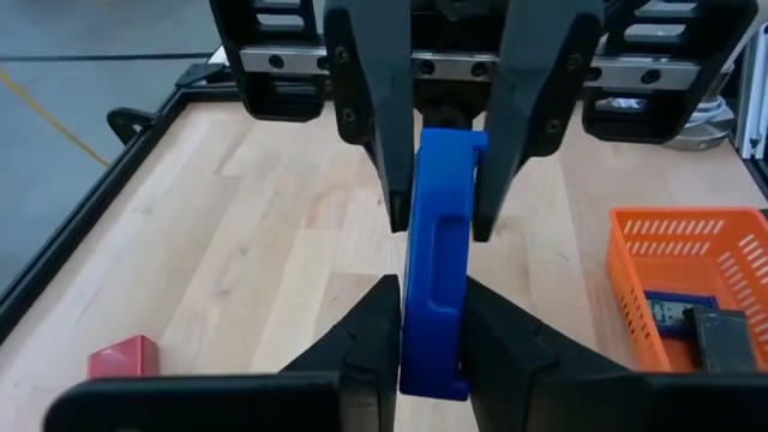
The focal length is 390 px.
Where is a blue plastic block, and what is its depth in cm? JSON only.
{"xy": [451, 149], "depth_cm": 9.0}
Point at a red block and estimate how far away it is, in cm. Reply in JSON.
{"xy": [129, 359], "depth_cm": 31.5}
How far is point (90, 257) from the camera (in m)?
0.424
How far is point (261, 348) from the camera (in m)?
0.337
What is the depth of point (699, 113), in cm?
41.9
